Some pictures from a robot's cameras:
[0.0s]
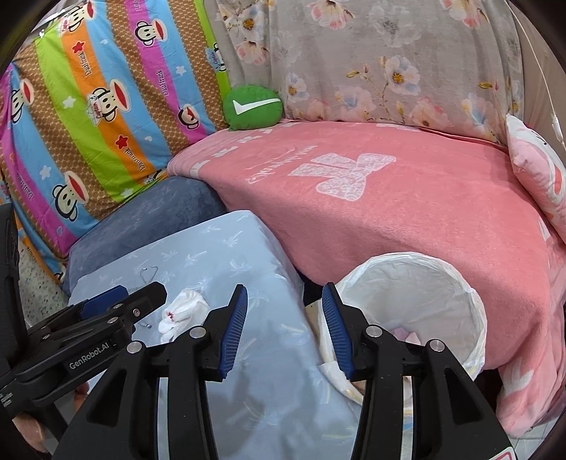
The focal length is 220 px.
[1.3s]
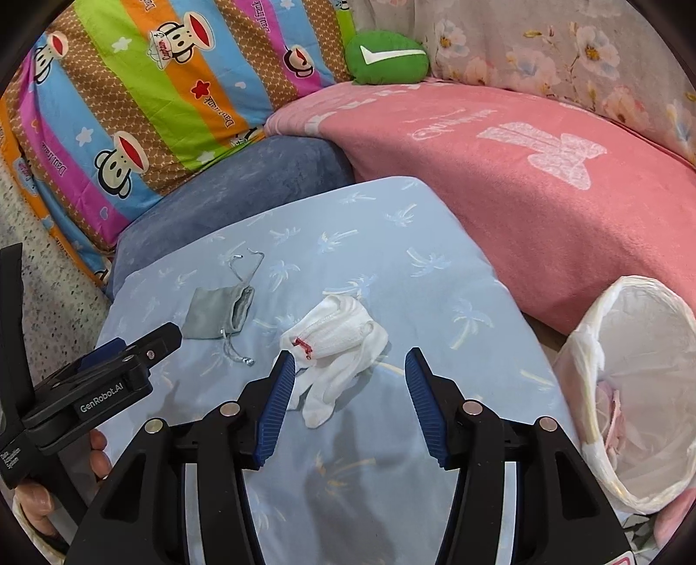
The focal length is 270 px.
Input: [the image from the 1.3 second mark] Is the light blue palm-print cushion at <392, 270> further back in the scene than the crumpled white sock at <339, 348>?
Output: yes
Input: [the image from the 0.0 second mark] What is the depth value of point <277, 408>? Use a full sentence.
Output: From where the picture was taken, point <277, 408> is about 199 mm away.
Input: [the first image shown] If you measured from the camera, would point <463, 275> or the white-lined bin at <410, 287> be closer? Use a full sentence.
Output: In the comparison between point <463, 275> and the white-lined bin at <410, 287>, the closer to the camera is point <463, 275>.
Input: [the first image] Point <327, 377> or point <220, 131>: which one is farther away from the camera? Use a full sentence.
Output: Of point <327, 377> and point <220, 131>, the more remote from the camera is point <220, 131>.
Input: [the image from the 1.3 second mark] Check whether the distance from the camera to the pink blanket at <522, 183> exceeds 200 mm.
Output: yes
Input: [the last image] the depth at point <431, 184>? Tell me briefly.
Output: Point <431, 184> lies at roughly 428 mm from the camera.
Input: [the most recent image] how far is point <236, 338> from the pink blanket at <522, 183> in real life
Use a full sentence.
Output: The distance of the pink blanket at <522, 183> from point <236, 338> is about 403 mm.
